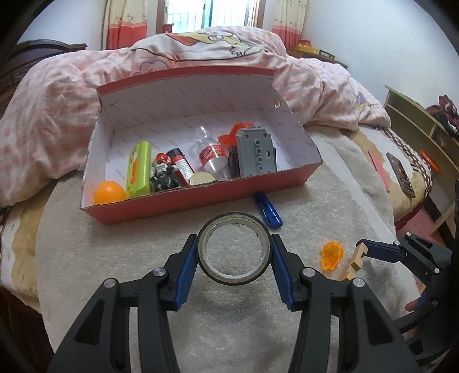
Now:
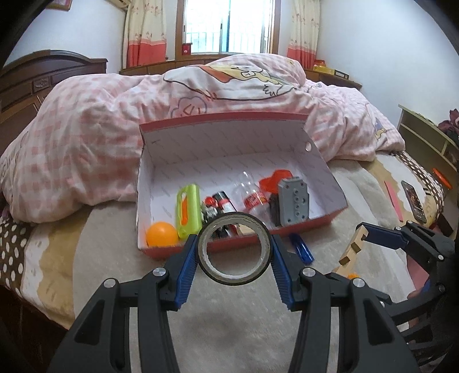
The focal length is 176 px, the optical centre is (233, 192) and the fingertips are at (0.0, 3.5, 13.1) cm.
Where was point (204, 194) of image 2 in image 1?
[157, 152]
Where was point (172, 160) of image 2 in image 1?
[132, 124]
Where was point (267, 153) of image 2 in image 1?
[232, 112]
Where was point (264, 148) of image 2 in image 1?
[229, 106]
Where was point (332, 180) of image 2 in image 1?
[304, 135]
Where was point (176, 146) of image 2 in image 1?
[134, 108]
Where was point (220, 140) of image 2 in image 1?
[179, 99]
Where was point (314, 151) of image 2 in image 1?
[283, 107]
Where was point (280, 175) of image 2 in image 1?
[241, 127]
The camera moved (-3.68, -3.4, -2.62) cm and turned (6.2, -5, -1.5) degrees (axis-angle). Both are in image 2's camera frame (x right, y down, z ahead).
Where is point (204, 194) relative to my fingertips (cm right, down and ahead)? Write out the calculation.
In image 1: (157, 152)
Lens distortion: too large to triangulate
Depth: about 26.2 cm
Right of the camera = (x - centre x) * depth / focal length = (204 - 233) * 26.2 / 176 = -4.3 cm
Down from the camera = (y - centre y) * depth / focal length = (194 - 192) * 26.2 / 176 = 0.3 cm
From the fingertips = (right, down, depth) - fingertips = (-4.3, 0.3, 26.2) - (0.0, 3.5, 13.1) = (-4.3, -3.2, 13.1) cm
Would closing now pinch that exact spot? no
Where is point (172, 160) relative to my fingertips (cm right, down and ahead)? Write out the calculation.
In image 1: (132, 124)
Lens distortion: too large to triangulate
Depth: about 28.8 cm
Right of the camera: about -10.5 cm
Down from the camera: about -5.5 cm
From the fingertips = (right, down, depth) - fingertips = (-10.5, -5.5, 28.8) - (0.0, 3.5, 13.1) = (-10.5, -9.0, 15.7) cm
Would closing now pinch that exact spot? no
